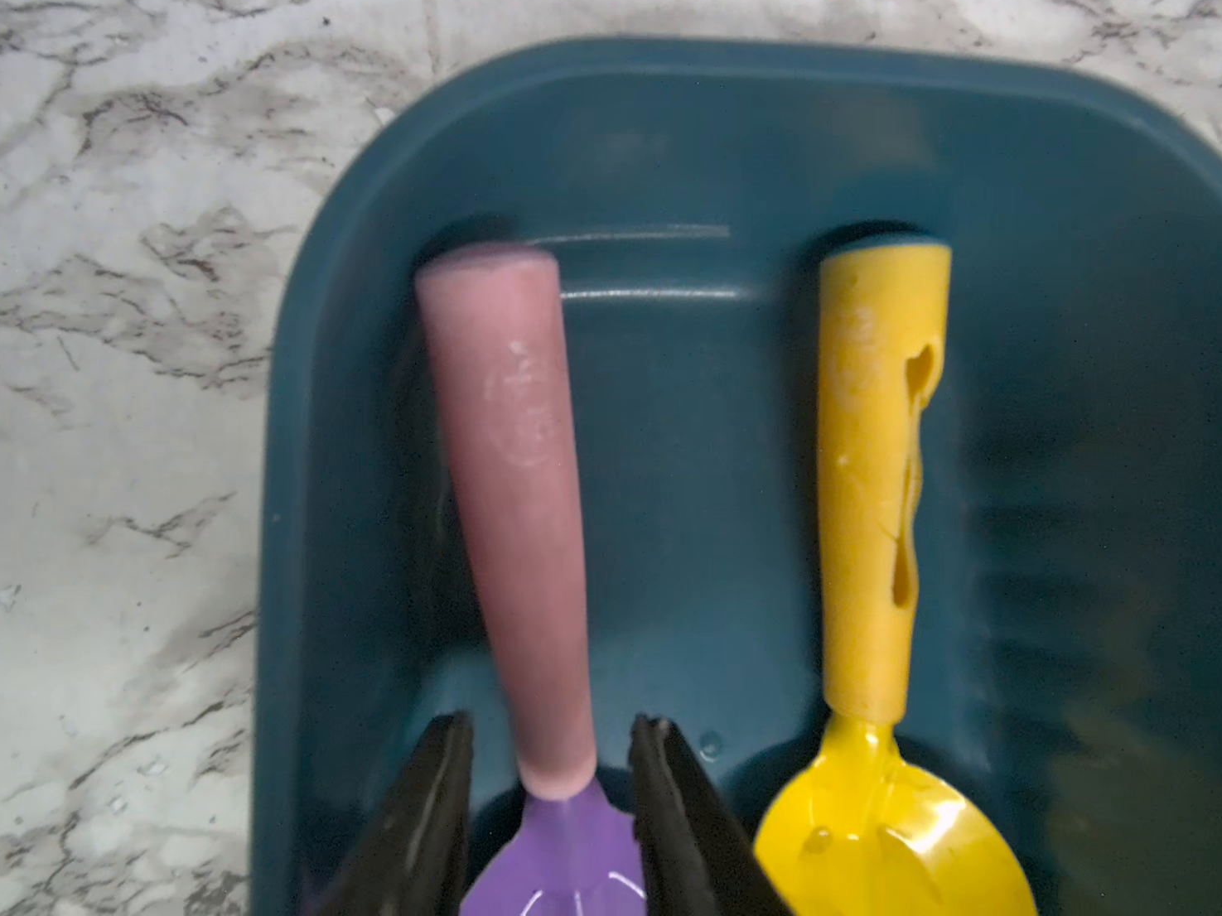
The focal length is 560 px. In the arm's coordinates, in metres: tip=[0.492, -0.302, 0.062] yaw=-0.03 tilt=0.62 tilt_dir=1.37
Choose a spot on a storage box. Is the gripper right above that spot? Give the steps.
Storage box: at (692, 138)
Where the gripper would land: (541, 718)
Gap right in the picture ≈ 0.023 m
Gap up in the picture ≈ 0.097 m
Picture right, in the arm's axes = (cos(yaw), sin(yaw)) = (cos(-0.03), sin(-0.03)) = (1.000, -0.030)
Picture up, in the arm's axes = (-sin(yaw), cos(yaw)) = (0.030, 1.000)
Move = gap right * picture right + gap up * picture up = 0.023 * (1.000, -0.030) + 0.097 * (0.030, 1.000) = (0.026, 0.096) m
Target = tip + move = (0.492, -0.302) + (0.026, 0.096) = (0.518, -0.206) m
Length of the move = sqrt(0.026^2 + 0.096^2) = 0.099 m
Lined up (within 0.02 m)? 0.099 >= 0.02, so no
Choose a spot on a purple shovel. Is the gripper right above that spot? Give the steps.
Purple shovel: at (520, 481)
Where the gripper would land: (541, 718)
Gap right in the picture ≈ -0.005 m
Gap up in the picture ≈ 0.042 m
Picture right, in the arm's axes = (cos(yaw), sin(yaw)) = (cos(-0.03), sin(-0.03)) = (1.000, -0.030)
Picture up, in the arm's axes = (-sin(yaw), cos(yaw)) = (0.030, 1.000)
Move = gap right * picture right + gap up * picture up = -0.005 * (1.000, -0.030) + 0.042 * (0.030, 1.000) = (-0.004, 0.042) m
Target = tip + move = (0.492, -0.302) + (-0.004, 0.042) = (0.488, -0.260) m
Length of the move = sqrt((-0.004)^2 + 0.042^2) = 0.042 m
Lined up (within 0.02 m)? 0.042 >= 0.02, so no
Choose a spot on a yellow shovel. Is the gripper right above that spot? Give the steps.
Yellow shovel: at (873, 481)
Where the gripper would land: (541, 718)
Gap right in the picture ≈ 0.073 m
Gap up in the picture ≈ 0.043 m
Picture right, in the arm's axes = (cos(yaw), sin(yaw)) = (cos(-0.03), sin(-0.03)) = (1.000, -0.030)
Picture up, in the arm's axes = (-sin(yaw), cos(yaw)) = (0.030, 1.000)
Move = gap right * picture right + gap up * picture up = 0.073 * (1.000, -0.030) + 0.043 * (0.030, 1.000) = (0.074, 0.041) m
Target = tip + move = (0.492, -0.302) + (0.074, 0.041) = (0.566, -0.261) m
Length of the move = sqrt(0.074^2 + 0.041^2) = 0.085 m
Lined up (within 0.02 m)? 0.085 >= 0.02, so no
